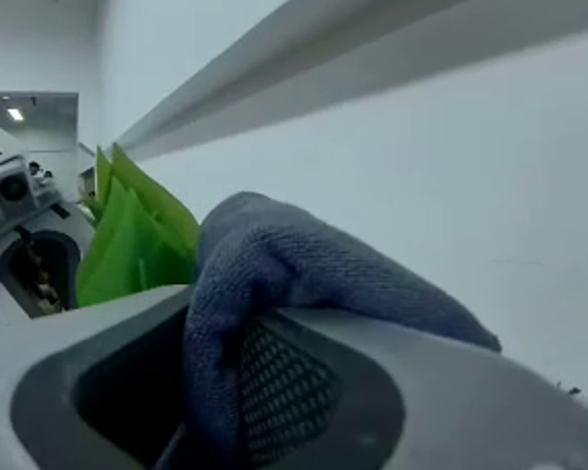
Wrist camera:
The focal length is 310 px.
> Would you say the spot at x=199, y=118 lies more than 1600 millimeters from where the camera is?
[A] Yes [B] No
B
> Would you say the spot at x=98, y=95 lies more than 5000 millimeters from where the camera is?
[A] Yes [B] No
B
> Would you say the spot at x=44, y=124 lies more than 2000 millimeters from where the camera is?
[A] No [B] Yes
B
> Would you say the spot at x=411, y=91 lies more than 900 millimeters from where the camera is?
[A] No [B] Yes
A
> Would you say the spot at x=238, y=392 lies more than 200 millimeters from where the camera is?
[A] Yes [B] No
B
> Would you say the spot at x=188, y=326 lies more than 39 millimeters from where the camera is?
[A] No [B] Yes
B
